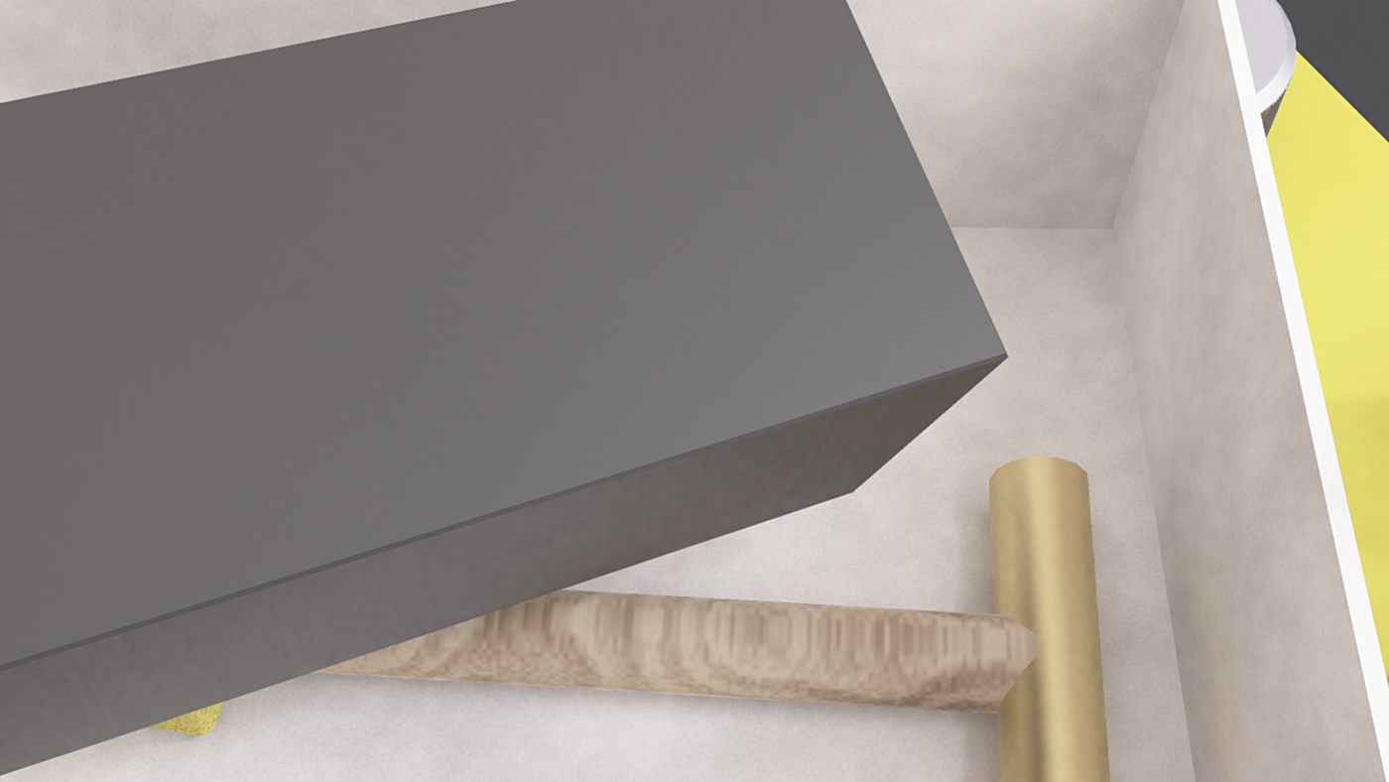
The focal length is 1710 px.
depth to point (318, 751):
43.8 cm
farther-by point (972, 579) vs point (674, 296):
14.1 cm
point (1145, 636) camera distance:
45.6 cm
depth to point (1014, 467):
45.8 cm
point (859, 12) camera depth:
46.0 cm
